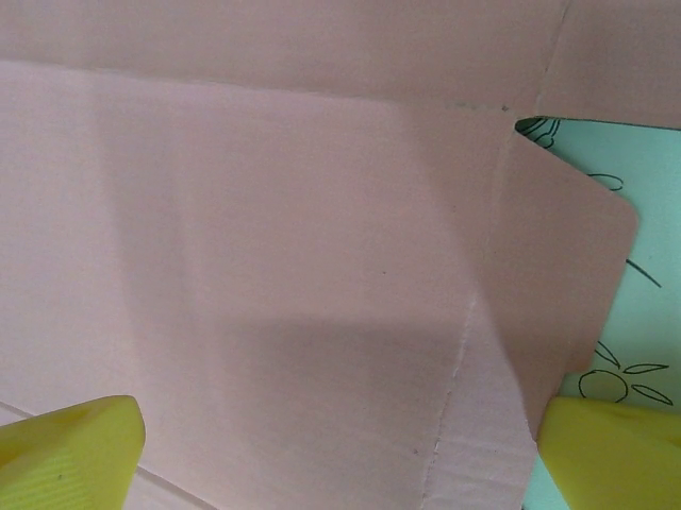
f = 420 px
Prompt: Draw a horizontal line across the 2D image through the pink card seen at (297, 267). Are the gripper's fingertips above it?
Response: no

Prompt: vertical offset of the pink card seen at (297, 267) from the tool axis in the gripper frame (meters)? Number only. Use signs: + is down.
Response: -0.023

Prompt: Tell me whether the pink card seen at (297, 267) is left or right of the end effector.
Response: left

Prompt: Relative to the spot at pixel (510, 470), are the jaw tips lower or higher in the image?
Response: higher

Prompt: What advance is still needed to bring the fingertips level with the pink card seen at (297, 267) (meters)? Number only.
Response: 0.027

